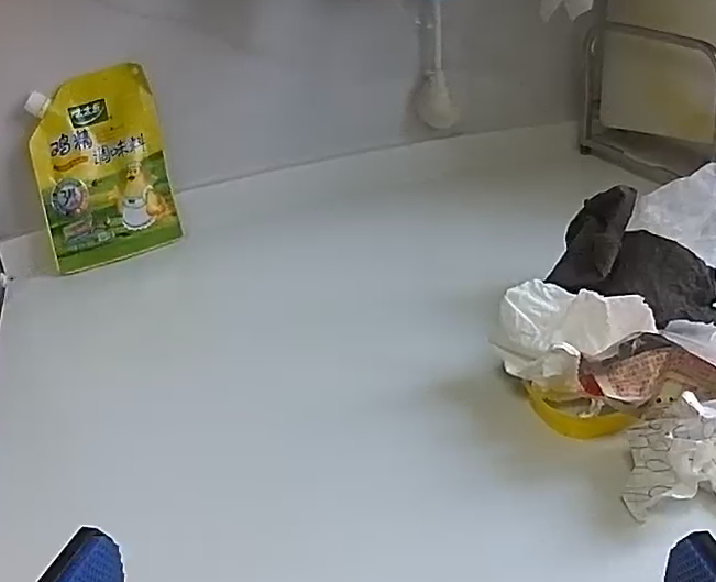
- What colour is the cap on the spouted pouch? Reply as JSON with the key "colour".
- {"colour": "white"}
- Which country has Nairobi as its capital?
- Kenya
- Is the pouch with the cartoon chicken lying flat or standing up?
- It is standing up, leaning against the wall.
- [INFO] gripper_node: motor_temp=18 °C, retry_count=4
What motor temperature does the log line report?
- 18 °C
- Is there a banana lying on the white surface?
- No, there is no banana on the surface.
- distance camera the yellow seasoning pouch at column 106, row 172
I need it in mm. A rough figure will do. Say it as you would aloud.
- Five hundred eighty-seven millimetres
